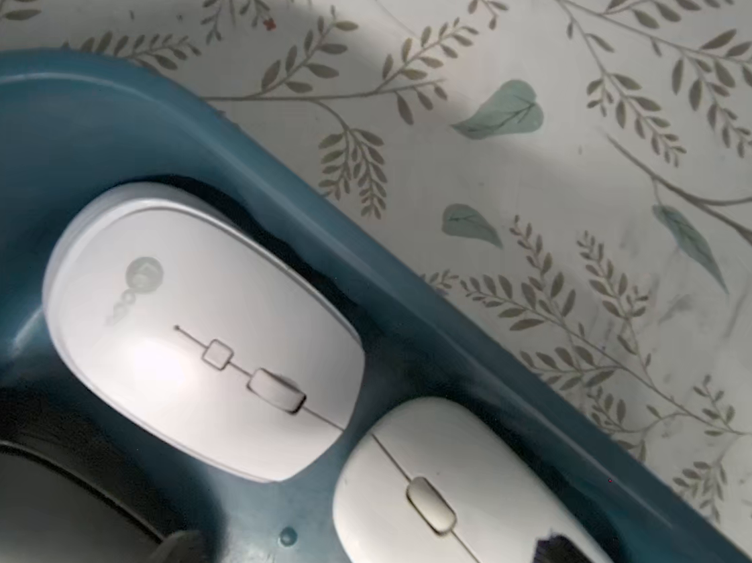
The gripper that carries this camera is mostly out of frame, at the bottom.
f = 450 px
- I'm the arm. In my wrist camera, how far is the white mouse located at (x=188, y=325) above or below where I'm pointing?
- Up: 3.1cm
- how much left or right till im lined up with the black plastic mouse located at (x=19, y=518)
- Left: 9.1cm
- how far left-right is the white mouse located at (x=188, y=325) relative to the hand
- Left: 4.8cm
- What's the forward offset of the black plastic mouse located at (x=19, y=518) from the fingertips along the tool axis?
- 1.7cm
